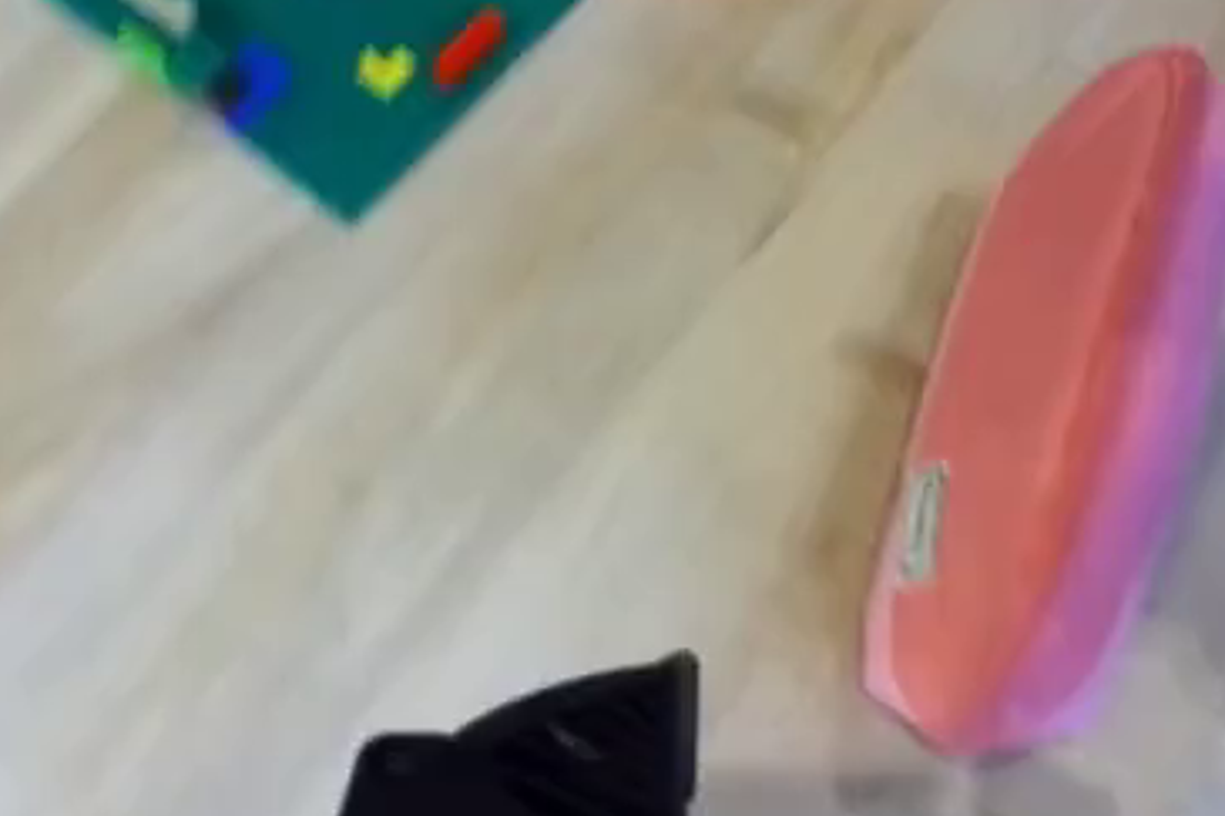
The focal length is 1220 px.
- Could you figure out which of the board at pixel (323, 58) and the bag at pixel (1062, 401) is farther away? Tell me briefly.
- The board, I'd say.
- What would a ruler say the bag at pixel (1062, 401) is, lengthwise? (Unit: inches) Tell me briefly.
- 8.9 in, roughly.
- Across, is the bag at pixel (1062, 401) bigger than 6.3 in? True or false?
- false
